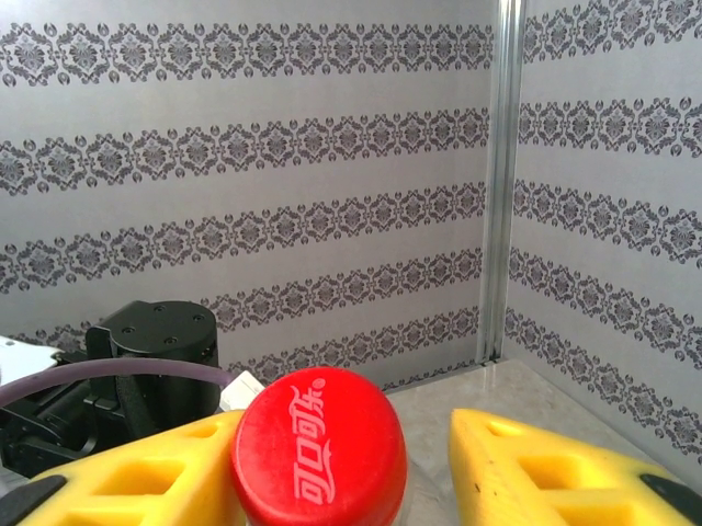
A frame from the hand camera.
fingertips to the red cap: 2.4 cm
